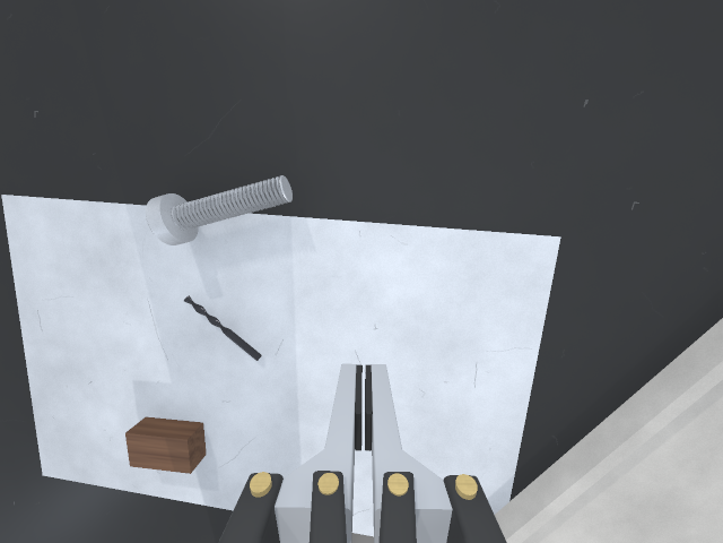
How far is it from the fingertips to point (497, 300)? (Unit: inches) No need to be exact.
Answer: 5
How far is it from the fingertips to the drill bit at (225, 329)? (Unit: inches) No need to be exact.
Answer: 5
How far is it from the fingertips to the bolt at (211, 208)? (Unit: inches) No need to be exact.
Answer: 5
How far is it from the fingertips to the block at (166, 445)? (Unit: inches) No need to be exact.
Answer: 8
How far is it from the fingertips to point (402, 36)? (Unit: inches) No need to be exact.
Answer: 7
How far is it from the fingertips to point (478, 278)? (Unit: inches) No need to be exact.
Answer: 4
